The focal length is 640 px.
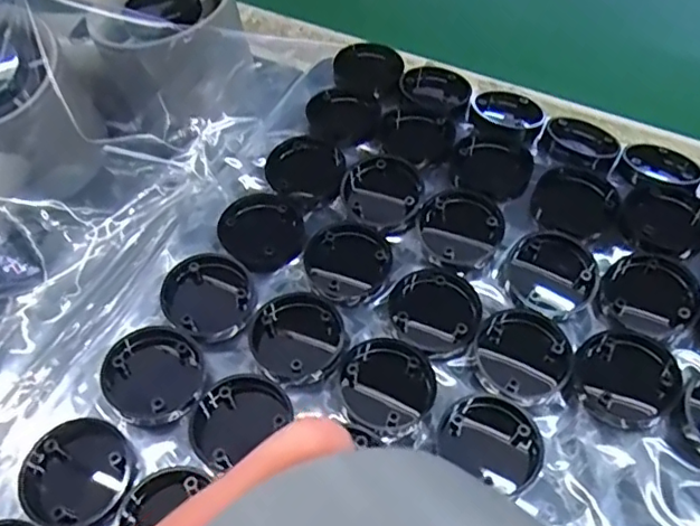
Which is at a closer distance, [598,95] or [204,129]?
[204,129]

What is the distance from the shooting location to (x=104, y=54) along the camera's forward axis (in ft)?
0.823

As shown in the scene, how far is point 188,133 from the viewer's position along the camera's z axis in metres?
0.257

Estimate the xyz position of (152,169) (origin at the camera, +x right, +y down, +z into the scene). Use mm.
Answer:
(-78, -37, 251)

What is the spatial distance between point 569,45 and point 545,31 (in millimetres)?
62

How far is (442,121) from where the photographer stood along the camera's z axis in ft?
0.837

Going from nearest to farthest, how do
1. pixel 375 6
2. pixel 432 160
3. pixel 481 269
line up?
pixel 481 269
pixel 432 160
pixel 375 6

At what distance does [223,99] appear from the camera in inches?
10.29

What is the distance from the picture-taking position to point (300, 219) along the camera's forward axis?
0.235 m

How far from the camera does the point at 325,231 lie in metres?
0.231

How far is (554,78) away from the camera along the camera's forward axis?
4.552 feet

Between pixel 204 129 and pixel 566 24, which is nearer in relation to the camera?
pixel 204 129

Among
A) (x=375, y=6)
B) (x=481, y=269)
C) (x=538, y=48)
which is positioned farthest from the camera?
(x=538, y=48)

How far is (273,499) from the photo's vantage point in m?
0.072

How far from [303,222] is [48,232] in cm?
8.7

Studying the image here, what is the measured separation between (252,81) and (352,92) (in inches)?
1.66

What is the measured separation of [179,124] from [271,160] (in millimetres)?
42

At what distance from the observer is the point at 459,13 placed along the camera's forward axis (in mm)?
1313

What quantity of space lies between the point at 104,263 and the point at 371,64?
140 millimetres

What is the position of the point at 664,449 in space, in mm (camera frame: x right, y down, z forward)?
(93, 55, 188)

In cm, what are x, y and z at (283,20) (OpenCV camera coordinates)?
(-3.6, -13.2, 34.6)

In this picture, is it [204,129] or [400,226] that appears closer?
[400,226]

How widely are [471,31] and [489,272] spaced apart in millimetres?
1231
